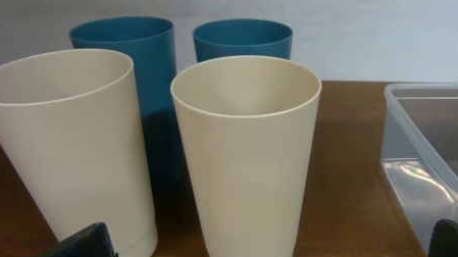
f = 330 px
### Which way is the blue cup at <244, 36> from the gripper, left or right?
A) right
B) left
B)

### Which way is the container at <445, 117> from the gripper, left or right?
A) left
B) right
B)

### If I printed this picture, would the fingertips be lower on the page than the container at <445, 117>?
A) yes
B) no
A)

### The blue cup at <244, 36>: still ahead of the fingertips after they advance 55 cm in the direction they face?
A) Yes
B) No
B)

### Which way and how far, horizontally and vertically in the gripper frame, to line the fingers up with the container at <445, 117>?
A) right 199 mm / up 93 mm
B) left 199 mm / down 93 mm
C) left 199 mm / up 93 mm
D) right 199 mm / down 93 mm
D)

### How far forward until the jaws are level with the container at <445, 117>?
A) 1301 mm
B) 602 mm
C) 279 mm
C)

